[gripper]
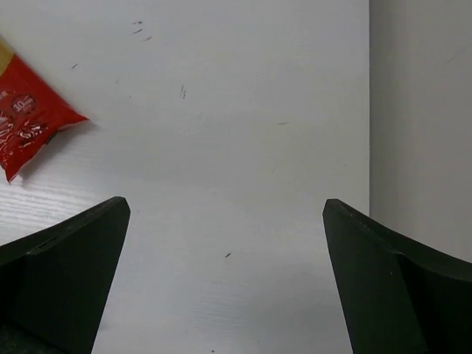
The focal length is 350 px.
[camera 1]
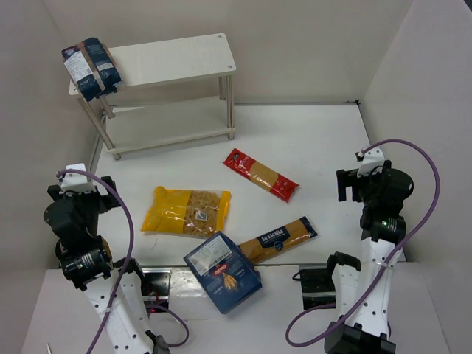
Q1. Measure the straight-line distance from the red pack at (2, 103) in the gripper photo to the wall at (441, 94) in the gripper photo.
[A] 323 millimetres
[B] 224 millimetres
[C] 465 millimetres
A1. C

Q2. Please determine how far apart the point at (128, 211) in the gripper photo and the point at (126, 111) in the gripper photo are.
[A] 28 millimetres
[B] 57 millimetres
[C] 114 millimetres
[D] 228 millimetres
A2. D

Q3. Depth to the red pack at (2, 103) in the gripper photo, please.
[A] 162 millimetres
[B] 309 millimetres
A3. B

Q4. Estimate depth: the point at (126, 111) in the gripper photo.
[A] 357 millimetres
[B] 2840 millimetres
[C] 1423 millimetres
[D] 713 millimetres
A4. A

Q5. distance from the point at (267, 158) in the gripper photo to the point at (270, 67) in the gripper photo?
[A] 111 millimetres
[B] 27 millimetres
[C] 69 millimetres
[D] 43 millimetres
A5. A

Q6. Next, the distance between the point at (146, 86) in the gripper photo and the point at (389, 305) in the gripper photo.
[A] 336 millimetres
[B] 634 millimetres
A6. A

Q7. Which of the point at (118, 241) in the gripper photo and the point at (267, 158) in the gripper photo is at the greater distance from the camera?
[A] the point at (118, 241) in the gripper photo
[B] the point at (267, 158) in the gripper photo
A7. B

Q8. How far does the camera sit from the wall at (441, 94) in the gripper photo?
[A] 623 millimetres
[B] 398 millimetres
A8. B

